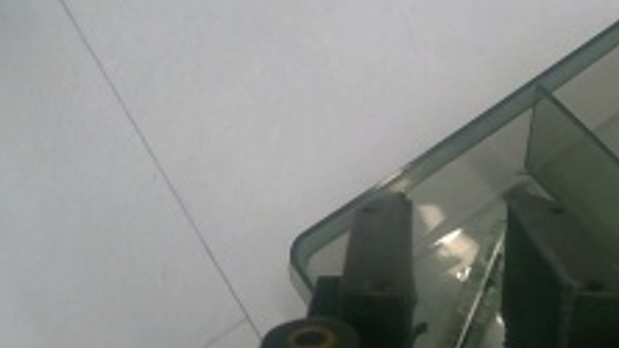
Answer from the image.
From the camera, how far is the thin metal pin at (467, 329), in millimetres?
141 mm.
Determine the distance from the thin metal pin at (467, 329) to pixel (85, 137). (in millimetres)
132 mm.
Could you check if pixel (469, 79) is closer to the camera than 300 mm?
Yep.
Which object, pixel (288, 82) or pixel (600, 129), has more distance to the camera?
Pixel (288, 82).
Find the distance between pixel (391, 224) and the camera. (in millimetres)
93 mm.
Estimate the real-world distance between pixel (288, 82) and pixel (425, 288). (in millimetres)
80 mm.
Guess how far pixel (425, 288) is from the lens. (in millimetres)
150 mm.
